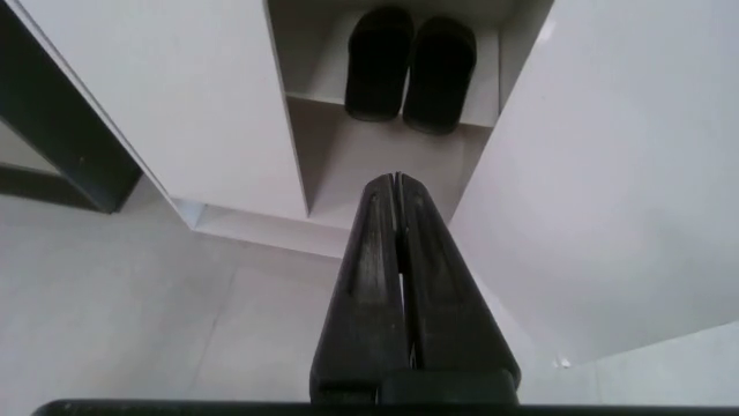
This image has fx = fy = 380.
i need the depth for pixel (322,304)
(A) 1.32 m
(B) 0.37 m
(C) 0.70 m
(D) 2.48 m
(C) 0.70 m
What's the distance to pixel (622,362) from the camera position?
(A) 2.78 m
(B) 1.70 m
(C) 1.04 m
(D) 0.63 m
(D) 0.63 m
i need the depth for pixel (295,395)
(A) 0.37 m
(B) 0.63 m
(B) 0.63 m
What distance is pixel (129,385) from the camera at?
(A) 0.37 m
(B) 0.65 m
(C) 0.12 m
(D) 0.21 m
(B) 0.65 m
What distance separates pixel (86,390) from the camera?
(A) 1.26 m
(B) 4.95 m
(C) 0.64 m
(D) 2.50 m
(C) 0.64 m
